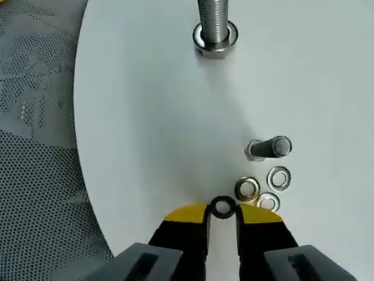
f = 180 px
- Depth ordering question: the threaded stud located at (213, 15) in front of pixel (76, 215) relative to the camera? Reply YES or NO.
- YES
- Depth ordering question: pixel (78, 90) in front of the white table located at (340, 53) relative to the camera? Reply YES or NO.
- NO
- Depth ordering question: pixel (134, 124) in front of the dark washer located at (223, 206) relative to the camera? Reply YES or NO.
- NO
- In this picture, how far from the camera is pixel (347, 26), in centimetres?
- 10.9 cm from the camera.
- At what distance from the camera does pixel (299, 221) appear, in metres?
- It's roughly 0.113 m from the lens.
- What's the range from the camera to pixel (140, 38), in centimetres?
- 15.7 cm from the camera.
